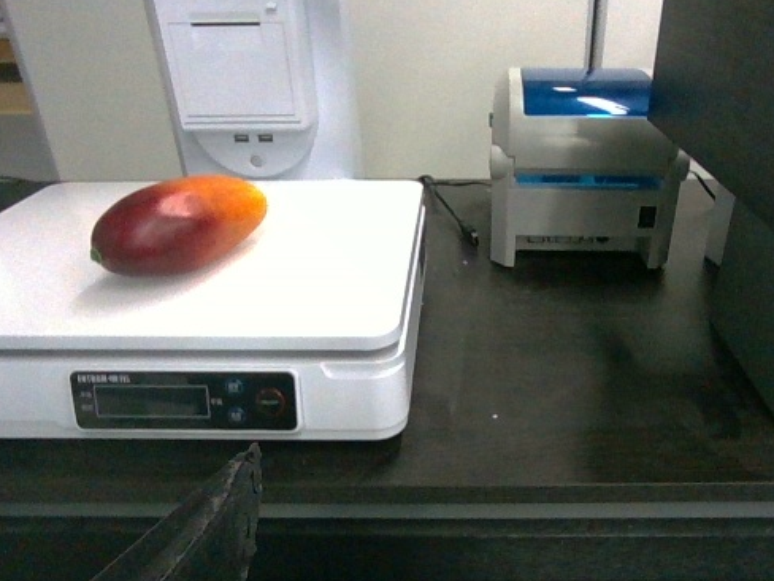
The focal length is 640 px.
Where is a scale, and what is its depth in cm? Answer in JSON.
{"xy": [40, 362], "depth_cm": 36.4}
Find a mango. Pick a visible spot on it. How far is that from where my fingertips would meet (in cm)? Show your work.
Where the fingertips would meet: pixel (512, 468), depth ≈ 10.1 cm
Mango: pixel (178, 224), depth ≈ 39.8 cm
Forward = object depth - fingertip depth = 39.8 - 10.1 = 29.7 cm
Right of the fingertips ≈ -18.2 cm
Down from the fingertips ≈ -8.5 cm
Distance = sqrt(forward^2 + right^2 + down^2) = sqrt(29.7^2 + (-18.2)^2 + (-8.5)^2) = 35.9 cm
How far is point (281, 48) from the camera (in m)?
0.583
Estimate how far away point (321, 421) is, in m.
0.381
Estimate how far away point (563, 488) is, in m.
0.388
